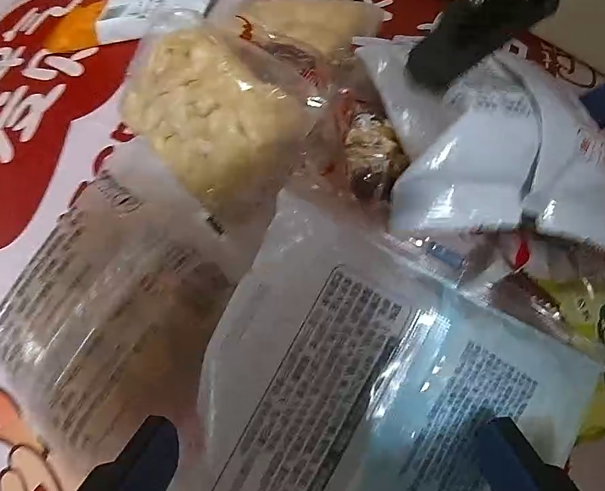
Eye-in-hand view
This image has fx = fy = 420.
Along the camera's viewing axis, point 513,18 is 0.09 meters out.
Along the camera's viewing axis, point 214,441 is 0.10 meters out.
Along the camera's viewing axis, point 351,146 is 0.16 meters out.
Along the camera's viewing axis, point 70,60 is 0.26 meters out.
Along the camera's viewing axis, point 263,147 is 0.15 meters out.
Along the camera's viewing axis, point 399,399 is 0.10 meters out.
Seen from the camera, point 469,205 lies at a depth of 0.12 meters.
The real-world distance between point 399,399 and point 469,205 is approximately 0.06 meters.
